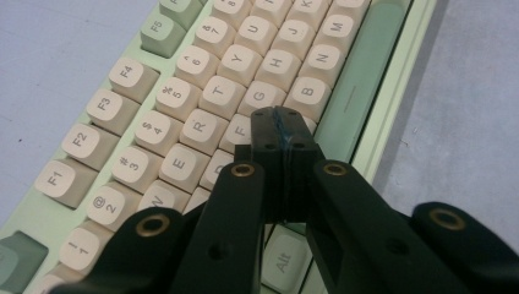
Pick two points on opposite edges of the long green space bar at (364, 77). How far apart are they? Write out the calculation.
Actual span ~ 1.7 cm
Edge pixels: (343, 69), (379, 83)
Apparent span = sqrt((379 - 343)**2 + (83 - 69)**2) = 39 px
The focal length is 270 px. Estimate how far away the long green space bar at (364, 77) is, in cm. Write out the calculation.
Depth = focal length * actual span / apparent span = 270 * 1.7 / 39 = 11.8 cm
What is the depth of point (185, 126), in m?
0.12
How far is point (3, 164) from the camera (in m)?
0.17
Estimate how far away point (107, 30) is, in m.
0.20
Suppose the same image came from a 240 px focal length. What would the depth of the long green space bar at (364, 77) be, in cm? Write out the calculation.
Depth = focal length * actual span / apparent span = 240 * 1.7 / 39 = 10.5 cm
